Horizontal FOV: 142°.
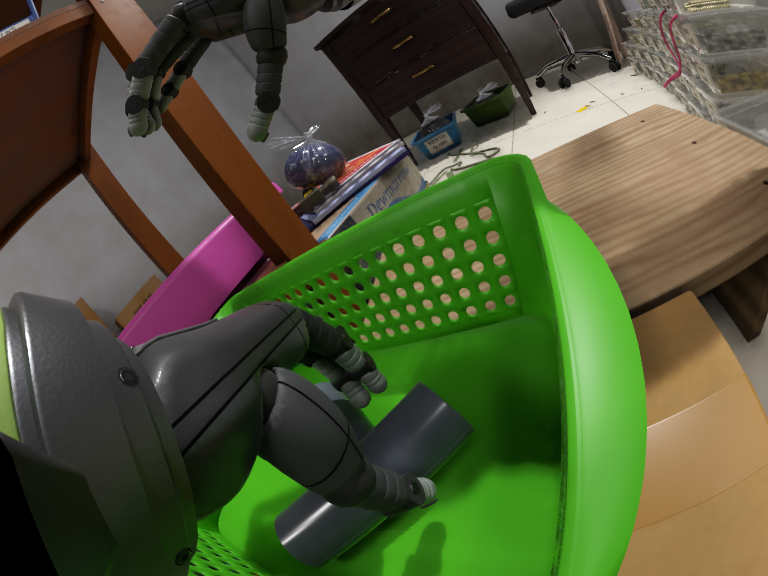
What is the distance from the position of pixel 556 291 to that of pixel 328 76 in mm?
2921

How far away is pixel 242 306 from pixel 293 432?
251 mm

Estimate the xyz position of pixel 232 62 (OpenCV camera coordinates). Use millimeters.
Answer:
(-1517, -2258, 2262)

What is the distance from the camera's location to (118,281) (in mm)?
1458

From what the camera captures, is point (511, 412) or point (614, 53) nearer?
point (511, 412)

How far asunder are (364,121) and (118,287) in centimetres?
235.4

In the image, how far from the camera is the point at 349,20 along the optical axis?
3.087 feet

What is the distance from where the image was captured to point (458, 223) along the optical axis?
13.27 inches

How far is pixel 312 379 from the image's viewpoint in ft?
0.914

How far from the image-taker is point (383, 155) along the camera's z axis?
1.826 ft

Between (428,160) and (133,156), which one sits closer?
(428,160)

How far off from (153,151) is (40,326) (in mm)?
2572

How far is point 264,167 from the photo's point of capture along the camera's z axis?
8.046 ft

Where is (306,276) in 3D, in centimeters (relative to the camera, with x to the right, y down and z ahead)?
(-5.9, -0.9, 23.0)

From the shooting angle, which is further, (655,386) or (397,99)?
(397,99)

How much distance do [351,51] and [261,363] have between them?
1.446 m

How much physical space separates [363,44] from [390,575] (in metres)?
1.494

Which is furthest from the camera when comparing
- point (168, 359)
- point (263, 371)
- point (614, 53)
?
point (614, 53)

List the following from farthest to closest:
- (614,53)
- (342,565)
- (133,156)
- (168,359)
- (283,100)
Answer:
1. (283,100)
2. (133,156)
3. (614,53)
4. (342,565)
5. (168,359)

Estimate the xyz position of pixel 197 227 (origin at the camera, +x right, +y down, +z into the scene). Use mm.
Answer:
(-1354, -439, 1941)

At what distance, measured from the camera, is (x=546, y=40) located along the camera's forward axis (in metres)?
1.447

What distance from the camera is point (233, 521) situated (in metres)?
0.186

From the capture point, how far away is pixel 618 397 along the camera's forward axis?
1.45 inches
